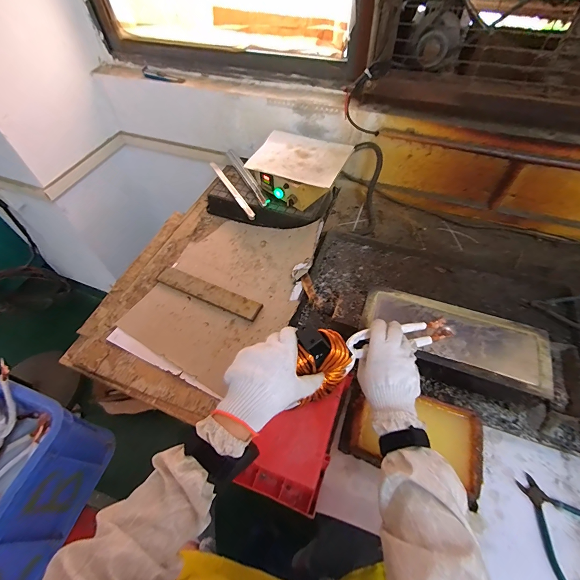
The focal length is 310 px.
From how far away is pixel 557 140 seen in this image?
728 millimetres

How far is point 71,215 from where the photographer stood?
4.855 ft

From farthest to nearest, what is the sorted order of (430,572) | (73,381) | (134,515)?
(73,381) → (134,515) → (430,572)

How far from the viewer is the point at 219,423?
14.25 inches

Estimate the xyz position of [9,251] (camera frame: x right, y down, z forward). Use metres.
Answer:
(-1.299, -0.178, 1.438)

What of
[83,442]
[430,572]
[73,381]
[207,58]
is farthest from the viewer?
[73,381]

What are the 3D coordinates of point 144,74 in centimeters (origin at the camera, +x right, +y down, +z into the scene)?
(-49.9, -74.0, 106.2)

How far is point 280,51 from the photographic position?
2.952ft

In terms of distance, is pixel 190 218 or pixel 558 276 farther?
pixel 190 218

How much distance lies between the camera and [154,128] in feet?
3.94

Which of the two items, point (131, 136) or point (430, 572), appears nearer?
point (430, 572)

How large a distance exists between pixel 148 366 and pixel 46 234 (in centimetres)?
117.6

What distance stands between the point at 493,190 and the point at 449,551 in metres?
0.87

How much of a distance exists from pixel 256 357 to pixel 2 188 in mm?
1369

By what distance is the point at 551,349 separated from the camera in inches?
23.54

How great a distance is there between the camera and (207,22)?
2.987ft

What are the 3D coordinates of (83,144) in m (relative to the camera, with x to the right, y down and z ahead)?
(-0.790, -0.556, 1.186)

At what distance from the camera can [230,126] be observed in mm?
1075

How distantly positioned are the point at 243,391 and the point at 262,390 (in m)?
0.02

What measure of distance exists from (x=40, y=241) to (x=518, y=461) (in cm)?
190.2

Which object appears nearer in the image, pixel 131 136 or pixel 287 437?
pixel 287 437

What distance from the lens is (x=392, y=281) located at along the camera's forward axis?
787 mm

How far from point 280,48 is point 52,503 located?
1185 millimetres
